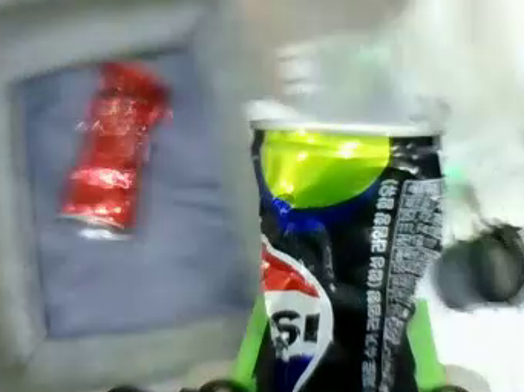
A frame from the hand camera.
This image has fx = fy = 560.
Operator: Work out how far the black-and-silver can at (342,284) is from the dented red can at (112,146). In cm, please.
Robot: 30.0 cm
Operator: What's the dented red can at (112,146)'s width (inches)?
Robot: 1.9 in
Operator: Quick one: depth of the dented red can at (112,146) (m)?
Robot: 0.382 m
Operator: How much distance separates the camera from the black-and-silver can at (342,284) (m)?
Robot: 0.124 m
